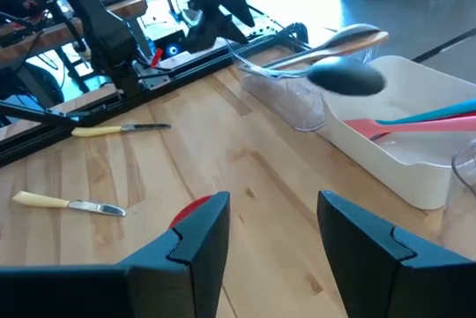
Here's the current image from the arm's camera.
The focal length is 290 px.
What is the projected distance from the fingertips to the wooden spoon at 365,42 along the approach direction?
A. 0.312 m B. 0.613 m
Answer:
A. 0.312 m
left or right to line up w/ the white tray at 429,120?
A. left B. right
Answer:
B. right
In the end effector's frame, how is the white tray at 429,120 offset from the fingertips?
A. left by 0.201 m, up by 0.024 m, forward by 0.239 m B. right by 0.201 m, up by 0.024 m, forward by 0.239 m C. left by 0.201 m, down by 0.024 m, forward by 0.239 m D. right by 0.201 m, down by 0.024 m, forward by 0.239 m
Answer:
D. right by 0.201 m, down by 0.024 m, forward by 0.239 m
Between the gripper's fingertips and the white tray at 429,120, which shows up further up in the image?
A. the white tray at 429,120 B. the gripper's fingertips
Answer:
A. the white tray at 429,120
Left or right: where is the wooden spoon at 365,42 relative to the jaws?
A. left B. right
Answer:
B. right
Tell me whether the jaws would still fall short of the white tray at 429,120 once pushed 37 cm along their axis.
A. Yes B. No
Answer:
B. No
